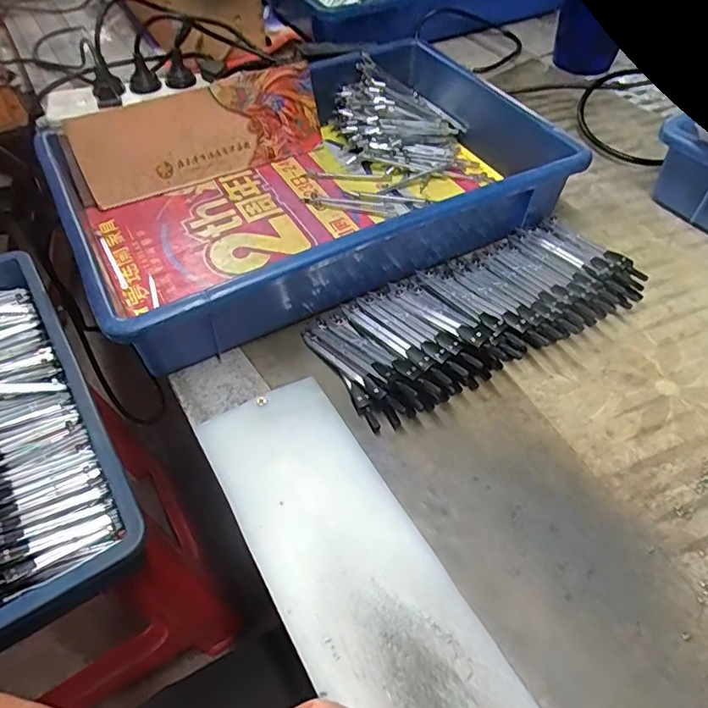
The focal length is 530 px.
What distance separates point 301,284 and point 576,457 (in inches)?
9.46

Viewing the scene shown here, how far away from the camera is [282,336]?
43.5 centimetres

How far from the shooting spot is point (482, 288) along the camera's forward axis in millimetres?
438

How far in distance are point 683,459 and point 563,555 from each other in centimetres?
11.7

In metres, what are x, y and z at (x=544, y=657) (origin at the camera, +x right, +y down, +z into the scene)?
(0.104, 0.166, 0.291)

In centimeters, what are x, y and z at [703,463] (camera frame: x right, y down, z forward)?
(23.7, 7.5, 36.2)

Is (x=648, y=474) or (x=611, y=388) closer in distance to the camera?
(x=648, y=474)

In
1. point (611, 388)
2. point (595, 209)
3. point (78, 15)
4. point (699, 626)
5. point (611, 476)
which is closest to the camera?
point (699, 626)

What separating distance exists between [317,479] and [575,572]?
16.6cm

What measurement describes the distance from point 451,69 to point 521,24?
29.3 centimetres

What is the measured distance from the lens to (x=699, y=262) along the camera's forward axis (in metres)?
0.480

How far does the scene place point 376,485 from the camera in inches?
13.63

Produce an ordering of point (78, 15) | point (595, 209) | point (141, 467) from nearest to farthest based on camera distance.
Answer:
point (595, 209) < point (78, 15) < point (141, 467)

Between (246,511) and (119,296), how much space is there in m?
0.229

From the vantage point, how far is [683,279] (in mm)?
468

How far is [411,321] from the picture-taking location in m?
0.412

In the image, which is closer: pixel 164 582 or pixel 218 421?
pixel 218 421

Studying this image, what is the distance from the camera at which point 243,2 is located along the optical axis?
2.091 ft

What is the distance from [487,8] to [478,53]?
6.2cm

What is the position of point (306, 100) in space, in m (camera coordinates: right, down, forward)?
(-0.049, -0.258, 0.541)

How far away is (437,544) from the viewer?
1.082 ft

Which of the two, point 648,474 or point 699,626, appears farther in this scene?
point 648,474

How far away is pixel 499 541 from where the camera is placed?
0.330 m
